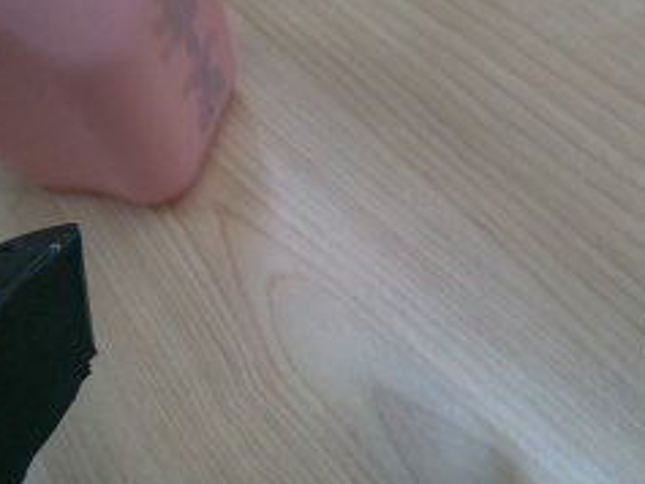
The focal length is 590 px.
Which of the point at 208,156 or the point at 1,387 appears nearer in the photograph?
the point at 1,387

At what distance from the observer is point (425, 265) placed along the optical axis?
171 millimetres

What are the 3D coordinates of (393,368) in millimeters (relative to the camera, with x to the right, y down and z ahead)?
(19, 33, 157)

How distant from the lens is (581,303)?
16.3cm

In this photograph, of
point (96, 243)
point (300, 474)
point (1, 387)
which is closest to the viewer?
point (1, 387)

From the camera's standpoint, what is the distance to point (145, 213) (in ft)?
0.609

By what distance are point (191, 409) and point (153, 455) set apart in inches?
0.55

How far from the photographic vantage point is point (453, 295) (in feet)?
0.546

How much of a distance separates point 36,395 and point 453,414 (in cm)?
10.6

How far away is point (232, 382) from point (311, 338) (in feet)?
0.078

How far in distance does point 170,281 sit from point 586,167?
0.133 m

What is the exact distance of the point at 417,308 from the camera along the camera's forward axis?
0.165 metres

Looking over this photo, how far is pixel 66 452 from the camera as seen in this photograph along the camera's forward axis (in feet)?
0.498

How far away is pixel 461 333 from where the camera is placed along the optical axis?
16.1cm

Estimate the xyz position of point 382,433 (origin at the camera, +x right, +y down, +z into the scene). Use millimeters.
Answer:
(15, 47, 149)

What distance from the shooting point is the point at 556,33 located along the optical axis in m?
0.214

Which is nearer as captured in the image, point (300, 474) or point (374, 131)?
point (300, 474)

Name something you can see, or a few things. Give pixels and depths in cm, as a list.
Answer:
- bottle (55, 33): 12.5 cm
